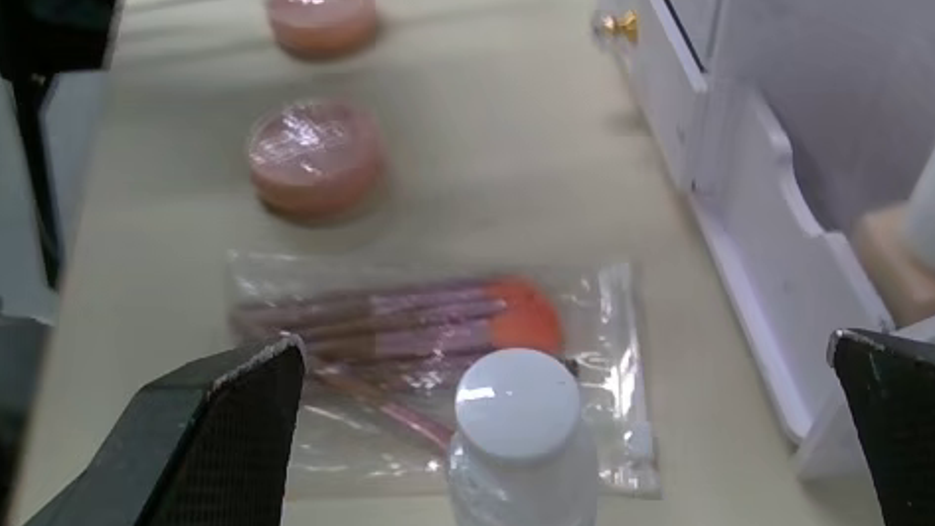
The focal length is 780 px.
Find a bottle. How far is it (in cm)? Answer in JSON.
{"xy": [522, 451], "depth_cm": 13.7}
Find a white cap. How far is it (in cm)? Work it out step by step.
Position in the image: (516, 404)
Edges: (455, 406), (580, 406)
Size in pixels = 580 - 455 = 125 px
Physical size ≈ 2.3 cm
Distance = focal length × physical size / size in pixels = 780 × 2.3 / 125 = 14.4 cm
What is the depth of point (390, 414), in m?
0.234
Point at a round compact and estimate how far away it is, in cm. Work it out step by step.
Position in the image: (315, 155)
Edges: (252, 168), (381, 152)
Size in pixels = √((381 - 252)² + (168 - 152)²) = 130 px
Physical size ≈ 5.0 cm
Distance = focal length × physical size / size in pixels = 780 × 5.0 / 130 = 30.0 cm
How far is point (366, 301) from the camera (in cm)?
26.2
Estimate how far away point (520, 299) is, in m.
0.258
